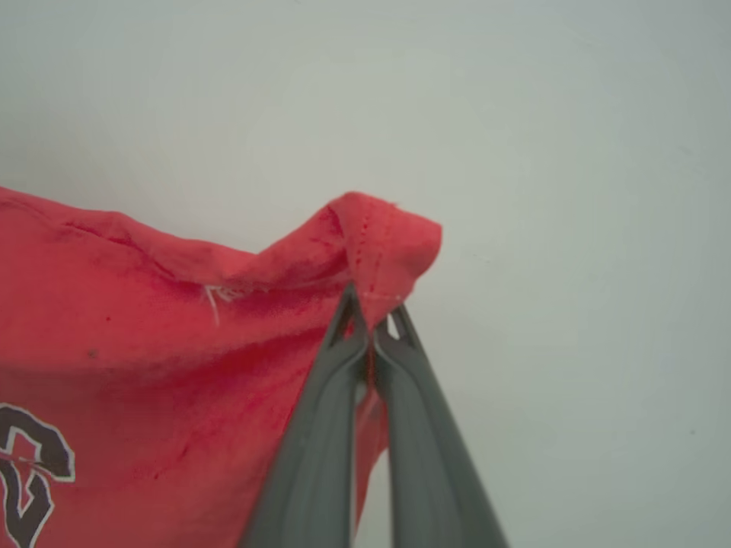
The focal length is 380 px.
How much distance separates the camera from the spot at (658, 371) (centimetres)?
28.1
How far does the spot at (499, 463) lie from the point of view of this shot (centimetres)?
32.3
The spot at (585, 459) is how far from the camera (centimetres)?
31.0
